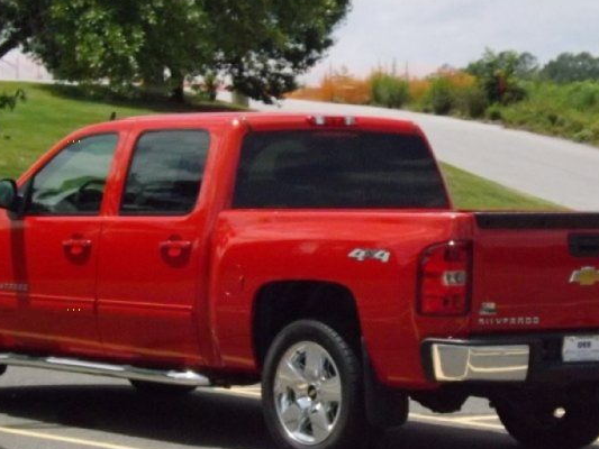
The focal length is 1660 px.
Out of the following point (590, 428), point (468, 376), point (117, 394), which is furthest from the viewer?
point (117, 394)

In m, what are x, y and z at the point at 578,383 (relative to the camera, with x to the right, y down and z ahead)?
(1.51, 0.86, 9.01)

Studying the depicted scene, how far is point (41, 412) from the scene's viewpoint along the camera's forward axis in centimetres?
1116

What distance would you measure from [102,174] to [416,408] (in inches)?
114

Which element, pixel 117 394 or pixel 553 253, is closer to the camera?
pixel 553 253

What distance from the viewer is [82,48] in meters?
16.7

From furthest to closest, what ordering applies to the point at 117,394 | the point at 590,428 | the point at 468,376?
1. the point at 117,394
2. the point at 590,428
3. the point at 468,376

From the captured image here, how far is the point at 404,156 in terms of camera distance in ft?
34.4

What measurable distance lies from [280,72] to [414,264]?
1611 inches

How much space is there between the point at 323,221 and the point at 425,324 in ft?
3.00

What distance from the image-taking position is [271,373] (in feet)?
30.3

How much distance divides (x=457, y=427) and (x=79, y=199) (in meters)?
2.88

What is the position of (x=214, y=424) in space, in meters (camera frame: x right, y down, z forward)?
(-0.56, 1.31, 10.80)

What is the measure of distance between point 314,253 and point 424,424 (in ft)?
7.94

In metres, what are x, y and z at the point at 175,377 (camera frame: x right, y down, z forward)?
(-0.73, 0.90, 9.76)

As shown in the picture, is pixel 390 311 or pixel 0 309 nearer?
pixel 390 311

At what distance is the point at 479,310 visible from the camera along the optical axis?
8.45 meters

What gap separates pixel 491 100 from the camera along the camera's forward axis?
54.0m

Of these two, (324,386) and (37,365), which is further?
(37,365)

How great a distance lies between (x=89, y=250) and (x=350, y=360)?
226 centimetres

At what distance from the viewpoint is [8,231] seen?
10.9 meters

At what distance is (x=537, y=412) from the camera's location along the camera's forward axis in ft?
32.6

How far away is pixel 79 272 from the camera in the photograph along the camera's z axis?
10397mm
